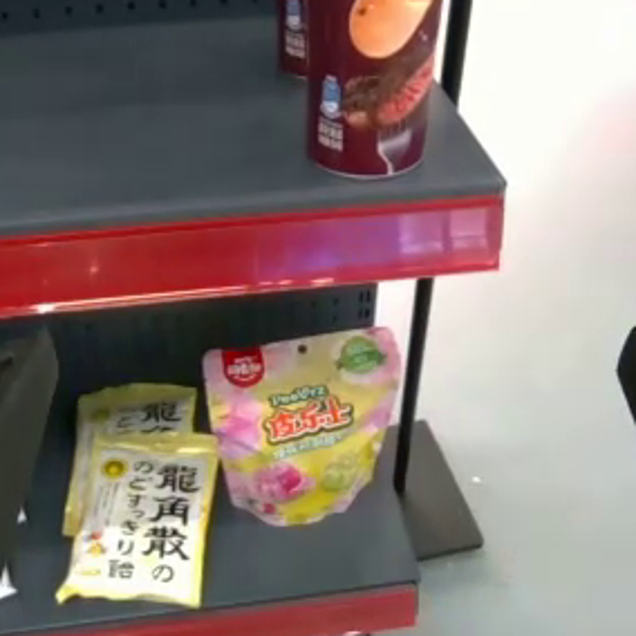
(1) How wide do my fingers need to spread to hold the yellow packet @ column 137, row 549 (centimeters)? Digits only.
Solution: 11.9
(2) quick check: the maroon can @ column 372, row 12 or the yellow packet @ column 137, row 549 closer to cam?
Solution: maroon can
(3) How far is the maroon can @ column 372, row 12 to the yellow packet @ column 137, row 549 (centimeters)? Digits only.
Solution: 52.6
